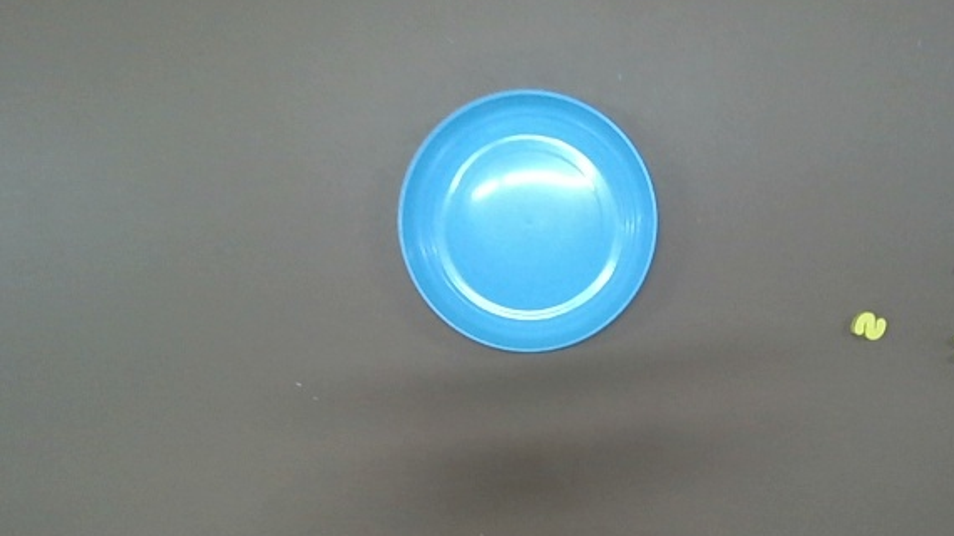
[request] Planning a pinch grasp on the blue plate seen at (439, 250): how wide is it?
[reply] About 198 millimeters.
